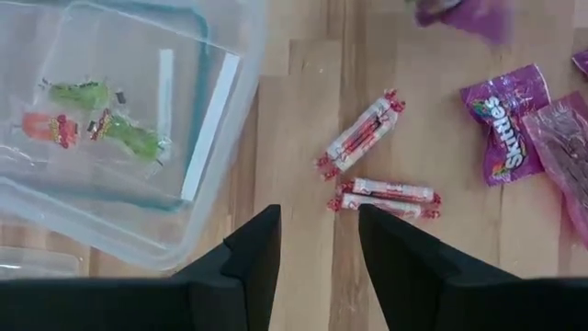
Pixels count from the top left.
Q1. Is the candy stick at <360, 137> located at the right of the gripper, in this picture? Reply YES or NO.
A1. YES

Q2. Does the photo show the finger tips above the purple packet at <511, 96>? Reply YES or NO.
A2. NO

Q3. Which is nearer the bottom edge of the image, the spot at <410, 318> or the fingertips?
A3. the spot at <410, 318>

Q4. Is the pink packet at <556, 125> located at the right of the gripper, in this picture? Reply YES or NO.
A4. YES

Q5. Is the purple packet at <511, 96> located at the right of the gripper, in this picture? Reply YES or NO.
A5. YES

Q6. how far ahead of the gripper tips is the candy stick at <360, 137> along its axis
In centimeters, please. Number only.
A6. 13.7

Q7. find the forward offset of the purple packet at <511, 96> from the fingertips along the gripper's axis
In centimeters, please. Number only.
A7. 14.0

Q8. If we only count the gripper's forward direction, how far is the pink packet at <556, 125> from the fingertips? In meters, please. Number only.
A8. 0.129

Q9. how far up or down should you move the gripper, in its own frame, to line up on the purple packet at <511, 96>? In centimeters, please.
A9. up 2.9

